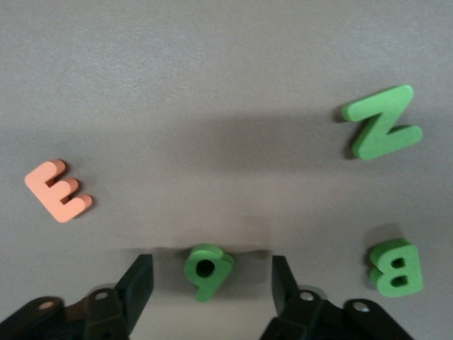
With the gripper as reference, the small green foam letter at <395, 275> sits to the right.
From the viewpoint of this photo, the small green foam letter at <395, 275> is 6 inches away.
